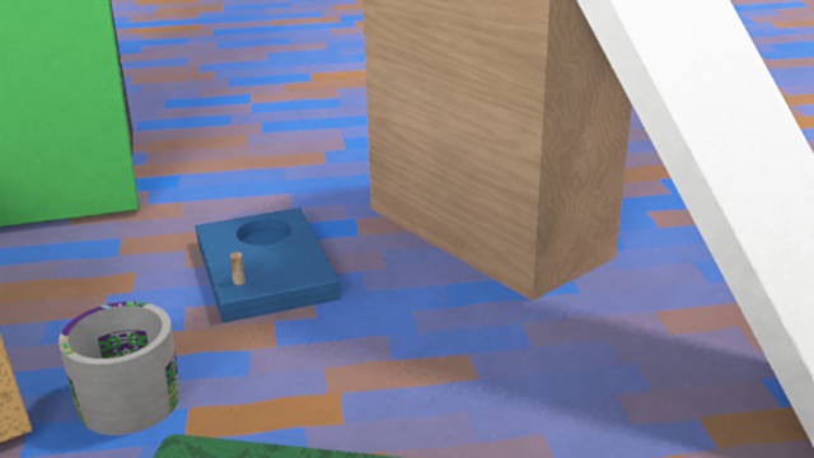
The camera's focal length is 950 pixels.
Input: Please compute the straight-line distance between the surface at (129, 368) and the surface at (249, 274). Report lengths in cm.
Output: Around 8.9 centimeters
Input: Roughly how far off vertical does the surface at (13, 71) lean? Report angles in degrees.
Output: Around 24°
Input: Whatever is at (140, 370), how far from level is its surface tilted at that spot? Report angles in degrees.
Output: Around 90°
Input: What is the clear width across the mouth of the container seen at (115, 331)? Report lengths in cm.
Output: Around 3.0 centimeters
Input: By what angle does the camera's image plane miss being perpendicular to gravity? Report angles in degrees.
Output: Around 61°
